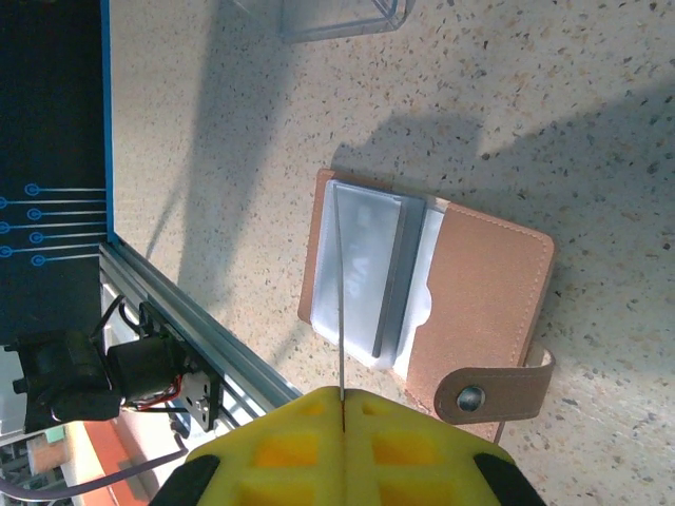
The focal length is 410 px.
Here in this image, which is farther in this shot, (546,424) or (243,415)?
(243,415)

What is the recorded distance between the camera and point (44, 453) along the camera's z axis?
89.4 centimetres

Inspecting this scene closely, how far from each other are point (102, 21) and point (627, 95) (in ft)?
2.207

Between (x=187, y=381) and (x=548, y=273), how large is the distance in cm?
40.5

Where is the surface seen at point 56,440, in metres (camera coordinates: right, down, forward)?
(-0.624, 0.404, 0.902)

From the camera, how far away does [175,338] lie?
457 mm

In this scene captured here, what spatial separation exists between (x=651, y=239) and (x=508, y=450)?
0.113 metres

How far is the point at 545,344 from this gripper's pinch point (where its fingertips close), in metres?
0.120

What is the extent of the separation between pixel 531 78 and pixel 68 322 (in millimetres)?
769

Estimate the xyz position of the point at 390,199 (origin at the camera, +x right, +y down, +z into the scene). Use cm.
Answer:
(2.6, -2.9, 20.8)

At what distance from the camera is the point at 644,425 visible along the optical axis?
0.500 feet

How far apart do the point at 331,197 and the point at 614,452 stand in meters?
0.179

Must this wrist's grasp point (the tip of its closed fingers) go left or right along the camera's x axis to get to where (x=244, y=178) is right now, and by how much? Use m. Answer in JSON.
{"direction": "left", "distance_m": 0.078}

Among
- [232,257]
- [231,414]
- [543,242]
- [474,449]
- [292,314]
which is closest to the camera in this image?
[474,449]

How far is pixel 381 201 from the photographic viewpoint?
21.3 centimetres

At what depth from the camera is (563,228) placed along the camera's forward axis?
166 mm

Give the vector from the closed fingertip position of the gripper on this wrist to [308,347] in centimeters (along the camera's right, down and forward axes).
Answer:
(-2.3, 3.0, 20.3)

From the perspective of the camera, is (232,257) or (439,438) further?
(232,257)

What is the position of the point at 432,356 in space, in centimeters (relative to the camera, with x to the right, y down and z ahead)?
(4.5, 4.7, 19.7)

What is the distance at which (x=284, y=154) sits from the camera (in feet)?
0.959

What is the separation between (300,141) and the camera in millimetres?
278

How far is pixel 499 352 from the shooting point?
0.162 meters

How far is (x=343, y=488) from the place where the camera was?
55 mm

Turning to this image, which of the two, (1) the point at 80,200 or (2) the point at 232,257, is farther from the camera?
(1) the point at 80,200

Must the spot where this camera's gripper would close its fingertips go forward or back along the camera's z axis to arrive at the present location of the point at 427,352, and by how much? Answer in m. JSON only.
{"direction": "forward", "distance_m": 0.107}

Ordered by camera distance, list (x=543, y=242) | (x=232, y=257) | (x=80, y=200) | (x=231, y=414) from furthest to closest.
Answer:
(x=80, y=200) → (x=231, y=414) → (x=232, y=257) → (x=543, y=242)

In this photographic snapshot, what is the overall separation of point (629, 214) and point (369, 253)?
117 millimetres
